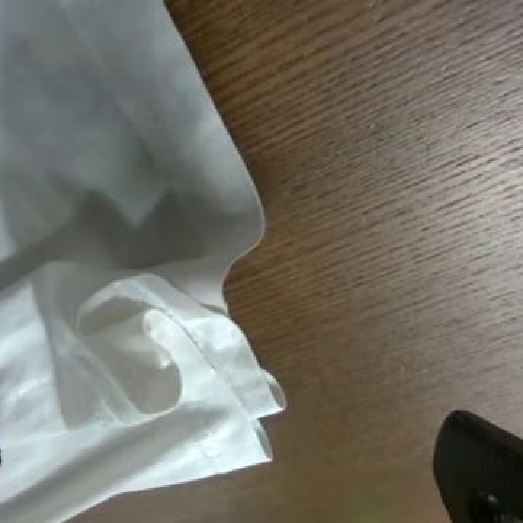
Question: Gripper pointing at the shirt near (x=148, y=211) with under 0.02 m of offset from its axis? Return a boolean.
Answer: False

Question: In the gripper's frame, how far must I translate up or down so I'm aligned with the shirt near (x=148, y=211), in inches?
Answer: up 1.2

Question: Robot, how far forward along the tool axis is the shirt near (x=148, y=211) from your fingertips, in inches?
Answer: 1.9

